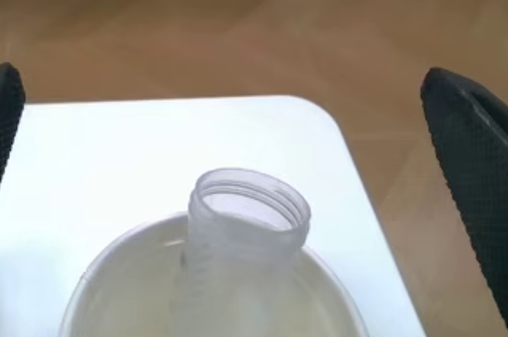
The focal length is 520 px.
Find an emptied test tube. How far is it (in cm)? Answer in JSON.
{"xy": [249, 213], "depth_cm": 15.6}
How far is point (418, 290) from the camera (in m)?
0.993
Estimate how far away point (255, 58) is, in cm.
140.4
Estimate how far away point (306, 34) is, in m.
1.489
